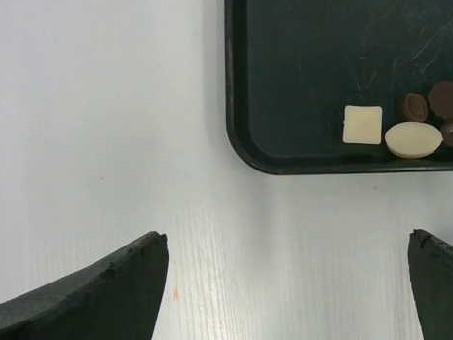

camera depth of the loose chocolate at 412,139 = 28.7 centimetres.
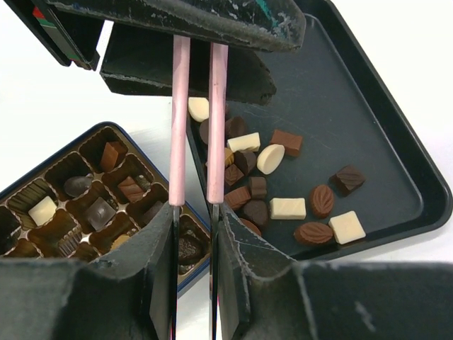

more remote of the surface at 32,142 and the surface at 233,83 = The surface at 32,142.
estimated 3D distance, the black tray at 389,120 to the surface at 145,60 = 32.6 centimetres.
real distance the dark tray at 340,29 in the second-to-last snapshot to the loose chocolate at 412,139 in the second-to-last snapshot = 10.4 centimetres.
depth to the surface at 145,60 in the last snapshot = 13.4 centimetres.
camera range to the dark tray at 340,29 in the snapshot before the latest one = 32.0 centimetres.
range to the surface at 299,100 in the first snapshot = 31.8 centimetres.
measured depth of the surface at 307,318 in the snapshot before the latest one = 30.1 centimetres.
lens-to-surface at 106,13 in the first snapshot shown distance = 34.9 centimetres.
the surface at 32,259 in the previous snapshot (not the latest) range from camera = 33.6 centimetres.
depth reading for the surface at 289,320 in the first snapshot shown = 30.2 centimetres.
